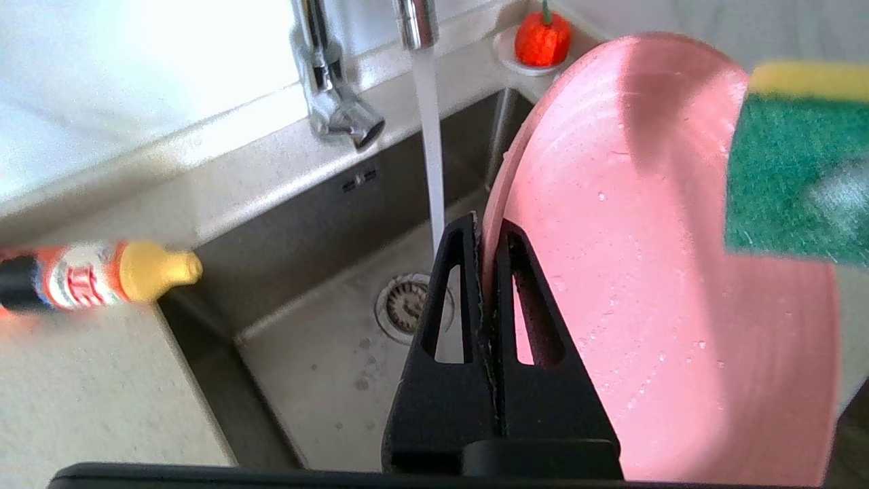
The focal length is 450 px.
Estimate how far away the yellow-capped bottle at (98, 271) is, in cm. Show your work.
Actual span ≈ 5.0 cm
Endpoints: (96, 242), (102, 305)
Span in pixels = √((102 - 96)² + (305 - 242)²) = 63 px
Distance = focal length · actual span / span in pixels = 450 · 5.0 / 63 = 35.7 cm
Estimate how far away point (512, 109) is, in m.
0.580
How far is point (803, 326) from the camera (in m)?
0.219
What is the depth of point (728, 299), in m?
0.230
